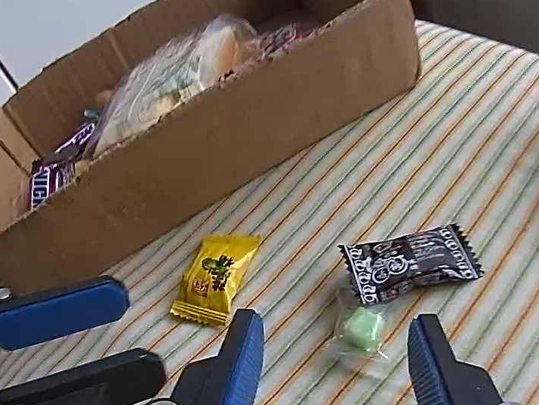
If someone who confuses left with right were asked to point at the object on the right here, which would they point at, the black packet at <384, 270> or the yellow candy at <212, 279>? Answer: the yellow candy
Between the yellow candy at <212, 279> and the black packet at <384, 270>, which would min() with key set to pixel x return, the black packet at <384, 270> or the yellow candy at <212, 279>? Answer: the yellow candy
